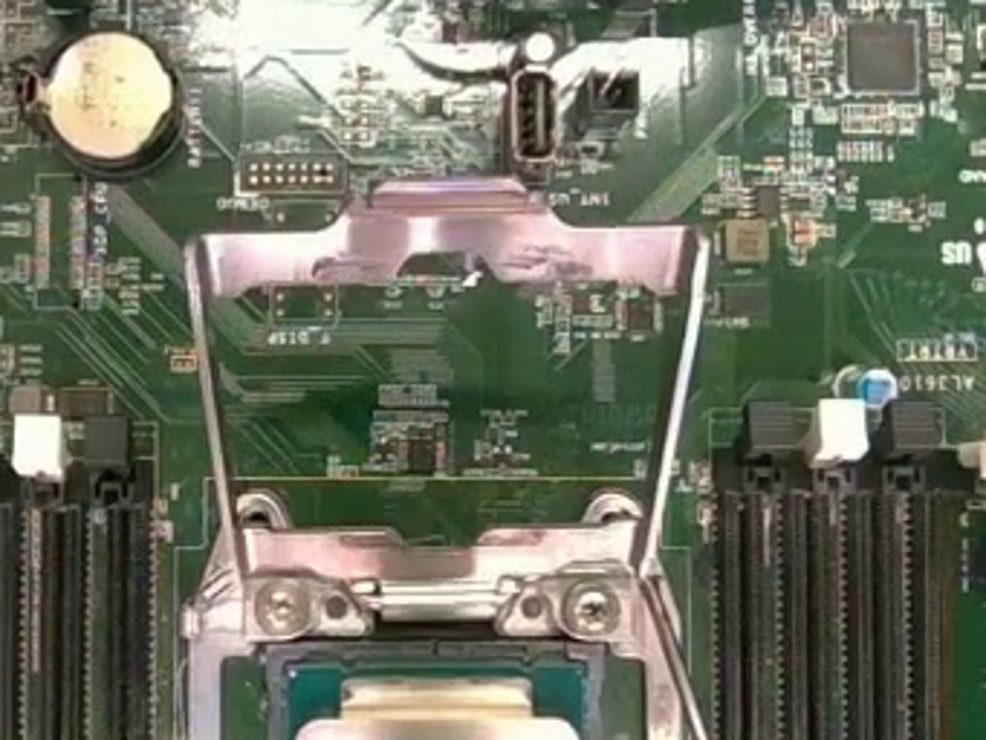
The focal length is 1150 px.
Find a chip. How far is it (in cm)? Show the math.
Pixel: (883, 44)
Edge pixels: (845, 57), (918, 57)
Size in the image = 918 - 845 = 73 px
Real size ≈ 1.2 cm
Distance = focal length * real size / size in the image = 1150 * 1.2 / 73 = 18.9 cm
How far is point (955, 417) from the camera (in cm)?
17.9
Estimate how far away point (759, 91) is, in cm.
18.2
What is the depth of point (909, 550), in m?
0.175
